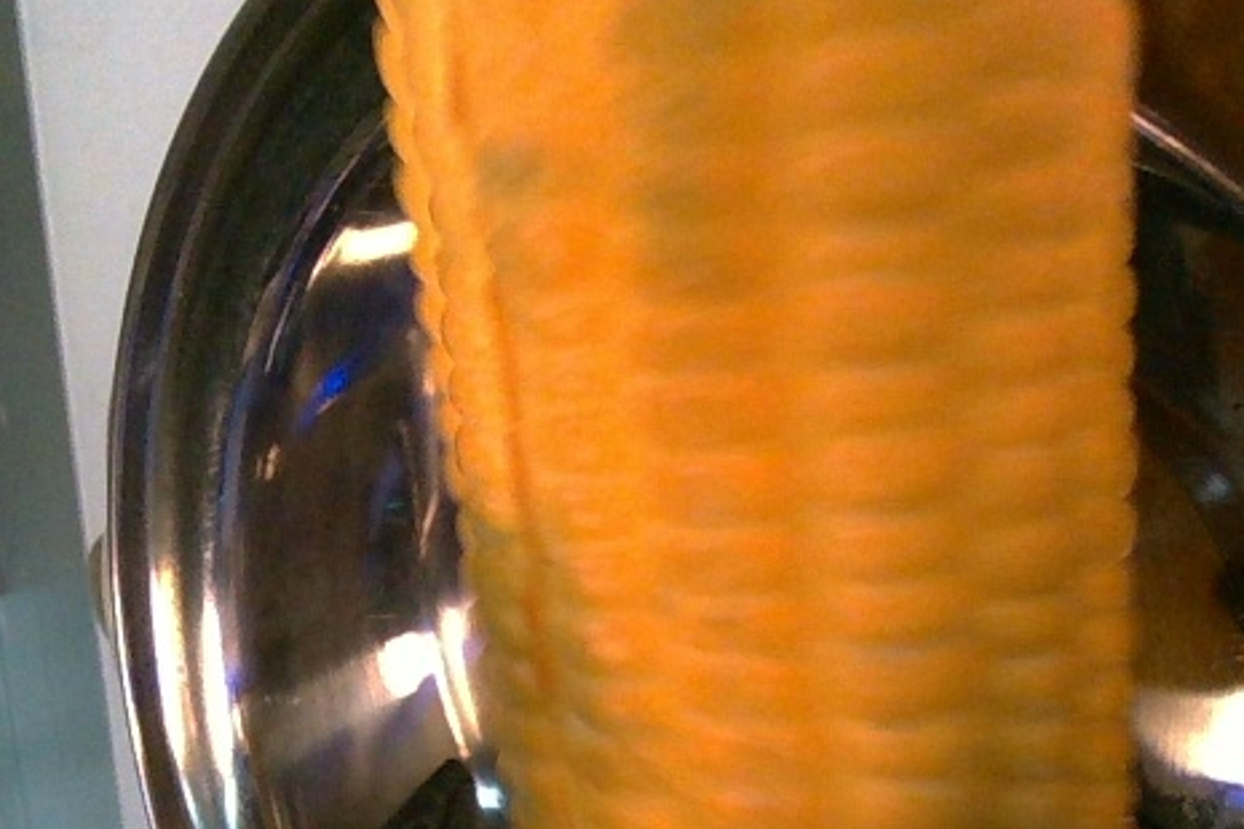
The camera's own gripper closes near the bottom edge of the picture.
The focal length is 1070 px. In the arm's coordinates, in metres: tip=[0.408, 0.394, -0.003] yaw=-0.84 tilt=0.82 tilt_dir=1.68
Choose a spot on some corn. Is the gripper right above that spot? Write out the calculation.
Corn: at (766, 185)
Spot straight below the gripper: (753, 804)
Gap right in the image ≈ 0.022 m
Gap up in the image ≈ 0.046 m
Image right, in the arm's axes = (cos(yaw), sin(yaw)) = (cos(-0.84), sin(-0.84)) = (0.667, -0.745)
Image up, in the arm's axes = (-sin(yaw), cos(yaw)) = (0.745, 0.667)
Move = gap right × image right + gap up × image up = 0.022 × (0.667, -0.745) + 0.046 × (0.745, 0.667) = (0.049, 0.014) m
Goal = tip + move = (0.408, 0.394) + (0.049, 0.014) = (0.457, 0.408) m
Distance to move = √(0.049² + 0.014²) = 0.051 m
Lined up (within 0.02 m)? 0.051 ≥ 0.02, so no
